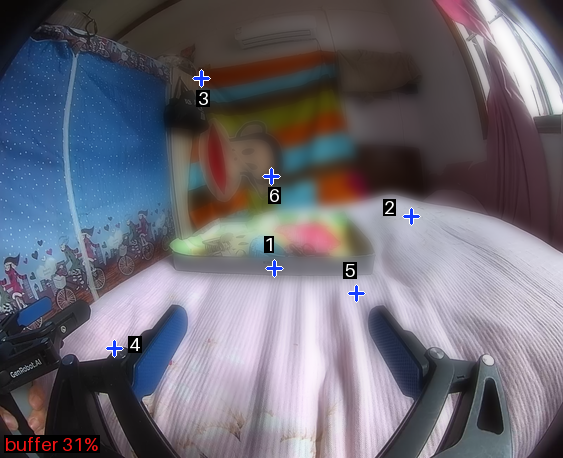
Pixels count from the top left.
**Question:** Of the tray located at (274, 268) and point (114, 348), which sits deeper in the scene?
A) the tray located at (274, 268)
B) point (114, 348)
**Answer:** A)

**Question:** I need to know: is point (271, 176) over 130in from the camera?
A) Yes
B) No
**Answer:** B)

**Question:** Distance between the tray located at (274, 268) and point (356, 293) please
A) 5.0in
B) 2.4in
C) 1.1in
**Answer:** A)

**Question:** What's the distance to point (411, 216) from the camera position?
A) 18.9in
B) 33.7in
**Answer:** A)

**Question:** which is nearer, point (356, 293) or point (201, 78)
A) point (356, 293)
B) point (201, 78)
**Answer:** A)

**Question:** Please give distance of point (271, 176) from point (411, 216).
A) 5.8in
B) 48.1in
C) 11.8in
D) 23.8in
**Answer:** B)

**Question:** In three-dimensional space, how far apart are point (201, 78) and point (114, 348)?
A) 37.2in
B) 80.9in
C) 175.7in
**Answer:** B)

